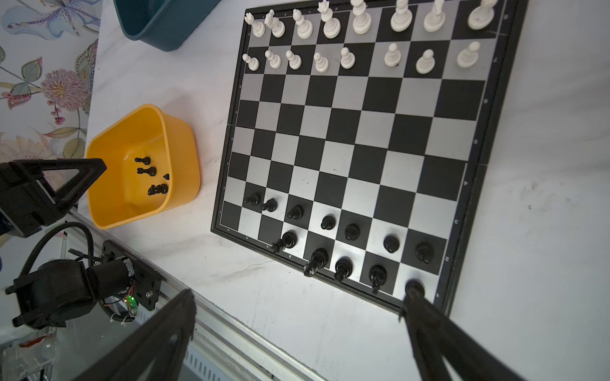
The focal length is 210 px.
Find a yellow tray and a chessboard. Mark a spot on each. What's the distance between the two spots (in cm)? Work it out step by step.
Yellow tray: pixel (151, 134), depth ≈ 41.5 cm
Chessboard: pixel (359, 143), depth ≈ 24.4 cm
Difference across the image ≈ 35.6 cm
Depth difference = 41.5 - 24.4 = 17.1 cm
Straight-line distance = √(difference across the image² + depth difference²) = √(35.6² + 17.1²) = 39.5 cm
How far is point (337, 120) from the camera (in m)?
0.255
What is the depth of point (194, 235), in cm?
38.1
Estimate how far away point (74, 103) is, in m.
0.559
